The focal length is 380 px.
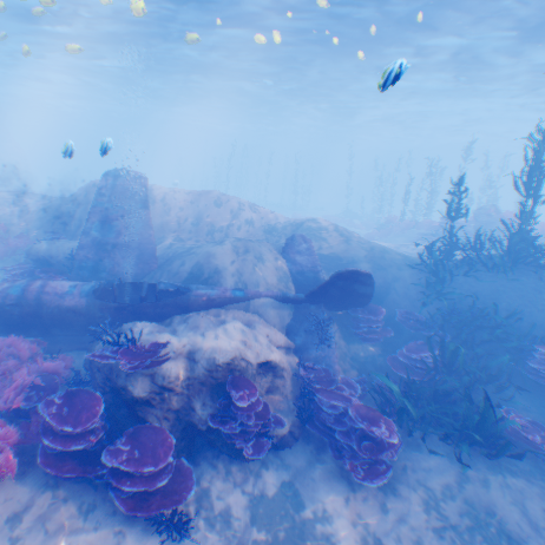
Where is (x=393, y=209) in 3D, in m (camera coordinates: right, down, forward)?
(22.97, -12.48, 73.22)

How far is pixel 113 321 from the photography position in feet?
32.5

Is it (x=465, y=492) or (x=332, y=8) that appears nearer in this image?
(x=465, y=492)

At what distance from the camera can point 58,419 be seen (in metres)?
6.63

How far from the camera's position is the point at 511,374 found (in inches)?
406

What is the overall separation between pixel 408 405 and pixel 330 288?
10.9 ft

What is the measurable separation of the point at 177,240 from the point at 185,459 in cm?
874

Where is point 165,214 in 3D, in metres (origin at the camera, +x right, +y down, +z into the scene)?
(-4.63, -2.56, 15.80)

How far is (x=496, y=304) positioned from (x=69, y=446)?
35.2 ft

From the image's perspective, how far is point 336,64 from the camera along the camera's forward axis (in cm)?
2677

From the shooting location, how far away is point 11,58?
31.9 metres

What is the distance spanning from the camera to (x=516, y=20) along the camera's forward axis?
18.0 m

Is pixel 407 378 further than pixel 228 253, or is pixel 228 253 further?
pixel 228 253

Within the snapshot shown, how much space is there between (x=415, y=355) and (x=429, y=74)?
84.4 feet

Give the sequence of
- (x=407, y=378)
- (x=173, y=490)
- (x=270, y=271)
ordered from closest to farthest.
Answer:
(x=173, y=490), (x=407, y=378), (x=270, y=271)

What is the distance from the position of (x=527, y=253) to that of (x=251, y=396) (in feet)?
32.2

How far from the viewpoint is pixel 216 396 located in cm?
778

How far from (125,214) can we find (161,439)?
28.8ft

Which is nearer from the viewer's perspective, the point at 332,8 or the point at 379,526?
the point at 379,526

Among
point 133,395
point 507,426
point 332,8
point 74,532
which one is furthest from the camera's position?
point 332,8

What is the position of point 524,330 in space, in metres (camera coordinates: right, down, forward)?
(6.82, 1.52, 10.94)

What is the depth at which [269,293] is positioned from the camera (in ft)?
34.4

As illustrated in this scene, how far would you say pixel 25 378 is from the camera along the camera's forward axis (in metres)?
7.95
